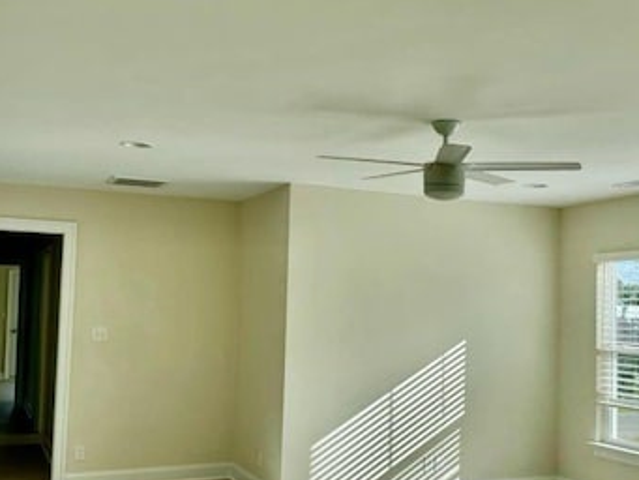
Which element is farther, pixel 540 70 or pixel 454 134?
pixel 454 134

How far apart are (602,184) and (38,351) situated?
6.57m

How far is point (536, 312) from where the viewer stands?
7.04 metres

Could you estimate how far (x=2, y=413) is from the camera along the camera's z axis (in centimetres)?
1114

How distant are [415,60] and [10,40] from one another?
148cm

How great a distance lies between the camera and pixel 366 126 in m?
4.25

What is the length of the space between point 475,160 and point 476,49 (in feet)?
7.26

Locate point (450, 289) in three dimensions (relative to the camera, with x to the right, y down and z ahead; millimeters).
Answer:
(1096, 415, 6738)

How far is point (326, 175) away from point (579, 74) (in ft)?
9.21

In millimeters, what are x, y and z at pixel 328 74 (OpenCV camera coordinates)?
(41, -673, 3341)

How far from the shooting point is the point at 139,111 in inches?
161

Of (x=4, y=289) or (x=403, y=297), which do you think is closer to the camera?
(x=403, y=297)

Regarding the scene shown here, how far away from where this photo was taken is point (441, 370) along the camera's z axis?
667 centimetres

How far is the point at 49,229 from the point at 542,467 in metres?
4.63

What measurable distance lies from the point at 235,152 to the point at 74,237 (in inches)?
92.9

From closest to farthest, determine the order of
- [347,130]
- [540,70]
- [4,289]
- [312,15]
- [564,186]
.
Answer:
[312,15], [540,70], [347,130], [564,186], [4,289]

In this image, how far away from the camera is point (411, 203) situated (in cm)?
663

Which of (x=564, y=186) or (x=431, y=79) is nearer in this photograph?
(x=431, y=79)

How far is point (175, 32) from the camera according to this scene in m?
2.91

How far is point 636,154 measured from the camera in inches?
186

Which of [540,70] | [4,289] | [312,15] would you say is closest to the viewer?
[312,15]

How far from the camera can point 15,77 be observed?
11.5 feet

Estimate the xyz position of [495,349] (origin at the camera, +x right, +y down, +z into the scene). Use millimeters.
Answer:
(1503, 934, 6855)
